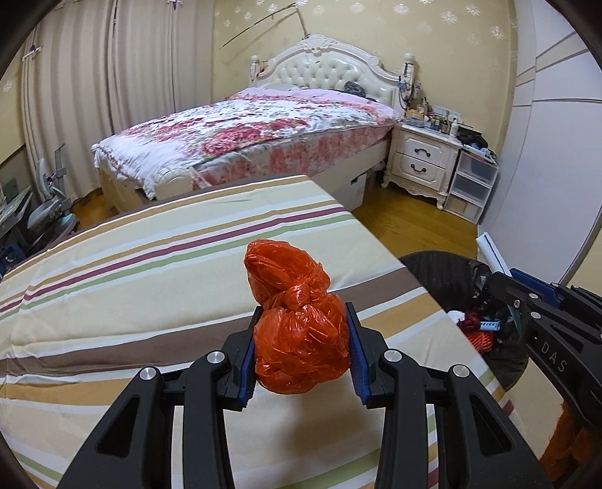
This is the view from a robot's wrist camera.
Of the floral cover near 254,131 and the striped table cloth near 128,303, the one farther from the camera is the floral cover.
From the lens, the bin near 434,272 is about 14.0in away.
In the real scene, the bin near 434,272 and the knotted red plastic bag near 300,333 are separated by 14.1in, point to point.
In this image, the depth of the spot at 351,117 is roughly 42.5in.
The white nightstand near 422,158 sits 58.1in from the camera.
